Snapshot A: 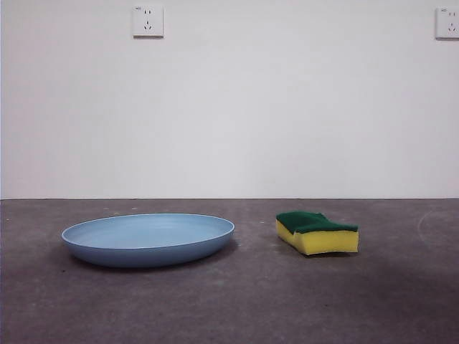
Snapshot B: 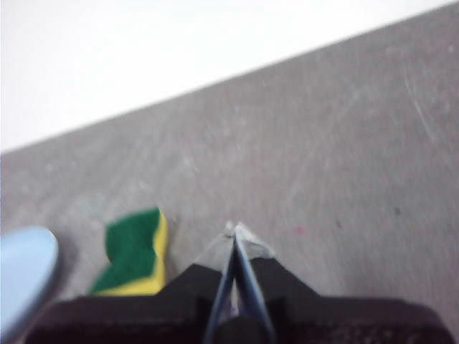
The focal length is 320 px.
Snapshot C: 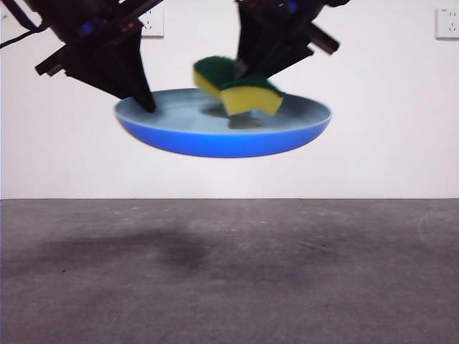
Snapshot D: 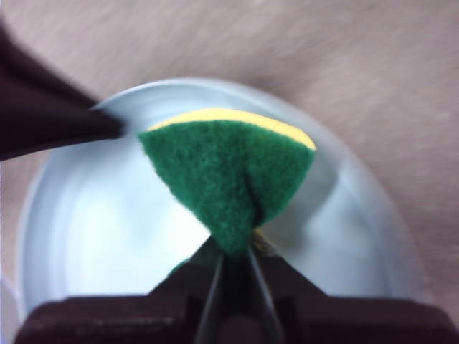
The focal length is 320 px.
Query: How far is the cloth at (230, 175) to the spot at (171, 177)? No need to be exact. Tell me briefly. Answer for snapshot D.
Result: Somewhere around 2 cm.
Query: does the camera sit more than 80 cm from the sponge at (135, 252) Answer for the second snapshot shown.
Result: No
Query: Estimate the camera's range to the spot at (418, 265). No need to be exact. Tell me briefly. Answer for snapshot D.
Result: Maybe 27 cm.
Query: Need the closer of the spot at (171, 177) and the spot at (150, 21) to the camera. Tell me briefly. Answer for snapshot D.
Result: The spot at (171, 177), it seems.
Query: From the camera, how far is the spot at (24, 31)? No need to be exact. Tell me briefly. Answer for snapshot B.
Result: 73 cm.
